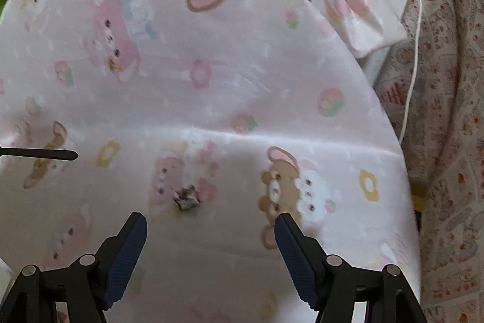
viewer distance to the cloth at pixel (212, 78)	18 cm
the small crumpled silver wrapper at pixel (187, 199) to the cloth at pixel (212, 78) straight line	10 cm
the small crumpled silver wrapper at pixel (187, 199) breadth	2 cm
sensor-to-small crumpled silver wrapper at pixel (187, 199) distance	17 cm
